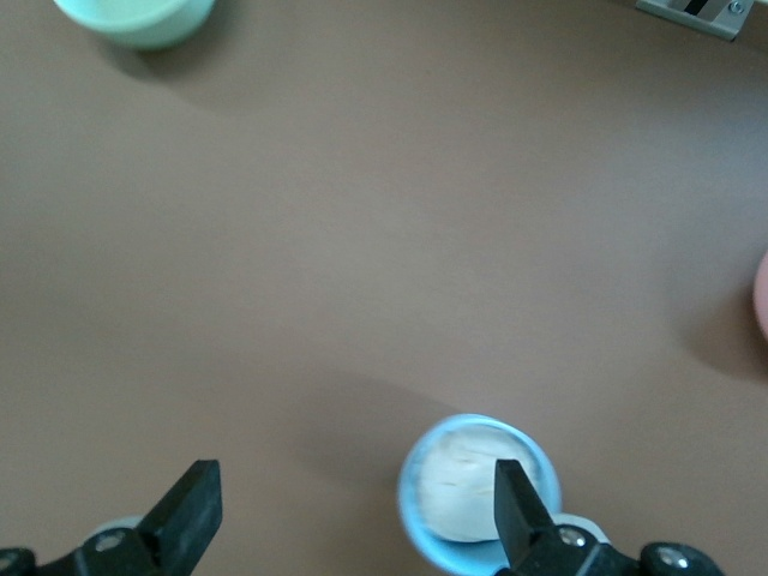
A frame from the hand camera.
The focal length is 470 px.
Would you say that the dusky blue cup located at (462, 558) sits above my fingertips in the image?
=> no
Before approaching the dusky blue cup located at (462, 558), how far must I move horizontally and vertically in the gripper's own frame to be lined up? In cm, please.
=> right: 5.1 centimeters / down: 8.8 centimeters
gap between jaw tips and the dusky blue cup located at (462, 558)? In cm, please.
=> 12.8 centimeters
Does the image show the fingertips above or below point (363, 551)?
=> above
